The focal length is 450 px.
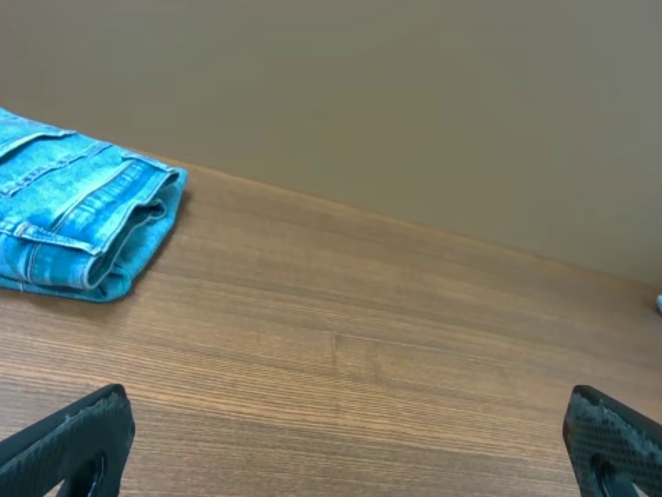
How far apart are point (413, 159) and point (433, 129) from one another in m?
0.05

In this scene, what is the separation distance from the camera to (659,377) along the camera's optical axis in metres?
0.49

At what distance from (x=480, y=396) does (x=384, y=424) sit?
0.344 ft

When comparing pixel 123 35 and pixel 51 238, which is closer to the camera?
pixel 51 238

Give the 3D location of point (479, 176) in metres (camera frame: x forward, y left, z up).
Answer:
(0.620, -0.209, 0.102)

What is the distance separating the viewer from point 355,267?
49.9 cm

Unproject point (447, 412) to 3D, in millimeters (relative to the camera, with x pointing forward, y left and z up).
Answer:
(350, -93, -130)

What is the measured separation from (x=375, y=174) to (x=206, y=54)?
25.8 centimetres

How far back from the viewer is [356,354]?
377 millimetres

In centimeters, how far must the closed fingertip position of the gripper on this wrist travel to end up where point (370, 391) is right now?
26.3

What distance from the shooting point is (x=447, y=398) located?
363 millimetres

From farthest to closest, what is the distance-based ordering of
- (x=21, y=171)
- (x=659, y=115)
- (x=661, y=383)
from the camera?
(x=659, y=115)
(x=661, y=383)
(x=21, y=171)

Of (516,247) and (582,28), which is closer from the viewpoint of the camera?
(582,28)

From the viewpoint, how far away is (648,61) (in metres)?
0.55

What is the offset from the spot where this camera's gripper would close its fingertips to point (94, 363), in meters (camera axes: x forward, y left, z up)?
(0.200, 0.156, -0.040)

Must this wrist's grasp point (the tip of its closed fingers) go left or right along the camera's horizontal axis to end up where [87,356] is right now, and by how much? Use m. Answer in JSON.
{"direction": "left", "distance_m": 0.162}

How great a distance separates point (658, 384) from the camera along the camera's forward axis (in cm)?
47.9

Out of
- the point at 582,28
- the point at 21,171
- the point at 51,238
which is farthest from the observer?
the point at 582,28

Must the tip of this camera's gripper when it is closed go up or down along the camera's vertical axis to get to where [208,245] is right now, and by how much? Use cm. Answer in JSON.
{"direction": "up", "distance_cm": 3.7}

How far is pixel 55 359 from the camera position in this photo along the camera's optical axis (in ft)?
0.95

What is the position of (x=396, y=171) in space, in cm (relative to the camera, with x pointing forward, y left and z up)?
(61.4, -9.1, 10.5)

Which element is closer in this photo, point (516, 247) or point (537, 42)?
point (537, 42)

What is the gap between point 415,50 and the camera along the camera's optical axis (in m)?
0.53

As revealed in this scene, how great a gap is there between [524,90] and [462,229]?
210 mm

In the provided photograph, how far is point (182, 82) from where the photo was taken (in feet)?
1.79

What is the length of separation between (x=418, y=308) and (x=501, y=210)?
273 mm

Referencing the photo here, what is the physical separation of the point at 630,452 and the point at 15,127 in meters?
0.50
